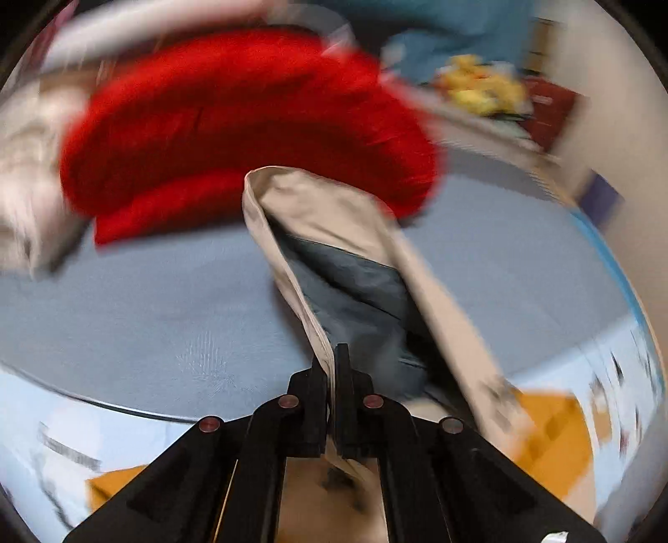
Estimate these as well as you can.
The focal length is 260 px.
Is distance camera to the spot at pixel (182, 427) smaller than 50 cm?
Answer: yes
Is distance camera to the spot at pixel (160, 442) smaller than 10 cm?
Answer: no
Is distance camera to the spot at pixel (393, 172) smaller than 50 cm?
Answer: yes
Is distance camera to the spot at pixel (303, 156) smaller than 60 cm?
Answer: yes
Is distance camera to the spot at pixel (306, 80) smaller than 9.4 cm?
Answer: no
Is distance camera to the spot at pixel (285, 309) smaller than 70 cm?
Answer: yes
